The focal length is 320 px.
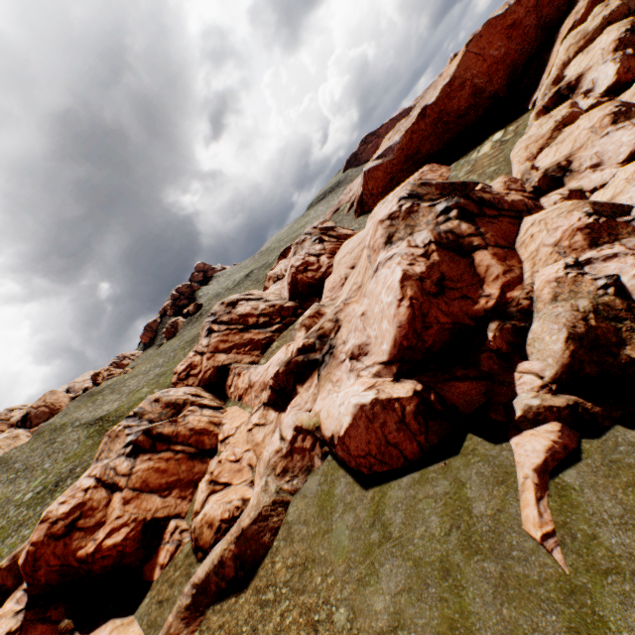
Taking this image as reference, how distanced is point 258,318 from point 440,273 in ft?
82.3

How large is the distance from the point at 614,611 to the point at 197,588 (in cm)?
1609

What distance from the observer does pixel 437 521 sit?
10.9 metres

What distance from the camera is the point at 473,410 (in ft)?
42.6

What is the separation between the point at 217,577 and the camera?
1496 cm

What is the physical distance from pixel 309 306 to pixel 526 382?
26.7m

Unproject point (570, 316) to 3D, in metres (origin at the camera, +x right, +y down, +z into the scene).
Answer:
(8.89, -0.05, 11.17)

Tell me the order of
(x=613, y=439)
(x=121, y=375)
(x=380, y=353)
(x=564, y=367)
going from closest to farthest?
(x=613, y=439)
(x=564, y=367)
(x=380, y=353)
(x=121, y=375)

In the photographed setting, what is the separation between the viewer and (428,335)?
14398mm

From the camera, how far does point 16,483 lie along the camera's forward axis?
47.4 meters

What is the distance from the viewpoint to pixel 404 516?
11773mm

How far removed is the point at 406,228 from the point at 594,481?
568 inches

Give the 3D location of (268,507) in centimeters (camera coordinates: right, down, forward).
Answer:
(-247, 957, 1599)

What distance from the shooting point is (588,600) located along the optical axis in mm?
7512

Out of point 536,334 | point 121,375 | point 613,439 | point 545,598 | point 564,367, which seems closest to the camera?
point 545,598

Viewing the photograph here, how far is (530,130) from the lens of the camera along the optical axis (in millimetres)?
27172

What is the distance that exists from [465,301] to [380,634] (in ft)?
41.3

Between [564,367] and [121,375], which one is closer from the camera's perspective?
[564,367]

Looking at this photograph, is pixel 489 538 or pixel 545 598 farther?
pixel 489 538

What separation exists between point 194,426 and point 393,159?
1745 inches

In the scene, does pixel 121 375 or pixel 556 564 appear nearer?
pixel 556 564

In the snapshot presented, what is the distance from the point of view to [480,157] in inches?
1415

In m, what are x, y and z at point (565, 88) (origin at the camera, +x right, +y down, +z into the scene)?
(20.88, -19.29, 26.78)
